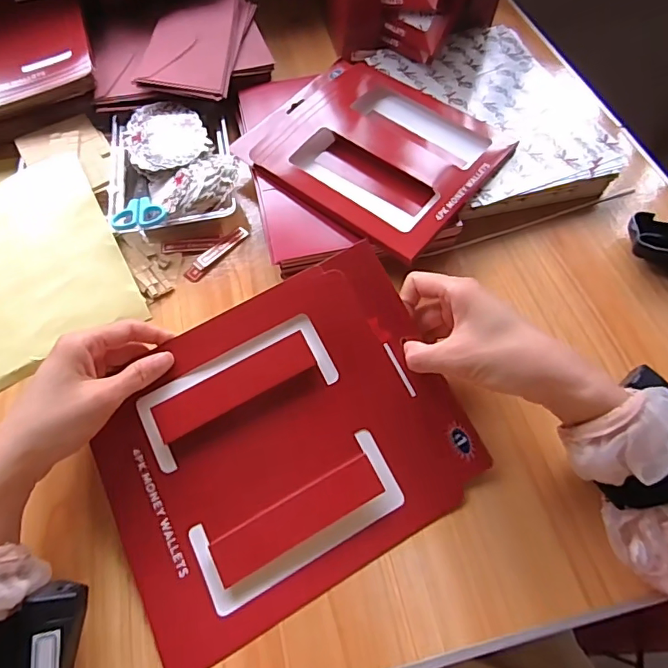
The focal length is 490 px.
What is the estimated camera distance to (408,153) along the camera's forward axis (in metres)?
0.501

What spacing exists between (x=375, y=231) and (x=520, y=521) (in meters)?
0.250

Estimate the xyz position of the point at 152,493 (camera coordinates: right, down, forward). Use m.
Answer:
(-0.132, 0.111, 0.368)

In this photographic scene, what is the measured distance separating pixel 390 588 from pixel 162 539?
0.159 metres

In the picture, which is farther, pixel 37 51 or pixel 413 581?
pixel 37 51

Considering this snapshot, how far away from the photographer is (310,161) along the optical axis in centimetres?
48.7

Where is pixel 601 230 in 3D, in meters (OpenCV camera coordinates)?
(0.270, -0.109, 0.506)

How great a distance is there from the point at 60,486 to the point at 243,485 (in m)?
0.140

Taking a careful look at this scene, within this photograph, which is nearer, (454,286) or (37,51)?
(454,286)

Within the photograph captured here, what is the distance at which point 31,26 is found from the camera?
1.702ft

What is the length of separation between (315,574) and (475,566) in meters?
0.109

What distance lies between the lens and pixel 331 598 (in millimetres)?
360

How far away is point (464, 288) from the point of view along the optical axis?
0.358 metres

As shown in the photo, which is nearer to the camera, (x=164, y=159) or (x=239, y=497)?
(x=239, y=497)

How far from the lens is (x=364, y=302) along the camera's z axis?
15.44 inches

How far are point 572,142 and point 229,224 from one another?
36.8 centimetres

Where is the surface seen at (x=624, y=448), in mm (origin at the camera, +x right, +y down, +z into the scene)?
(170, 63, 315)

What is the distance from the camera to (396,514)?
379 mm

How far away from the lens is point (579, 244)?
0.495 m

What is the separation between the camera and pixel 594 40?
1.236m

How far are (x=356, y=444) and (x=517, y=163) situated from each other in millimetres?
328
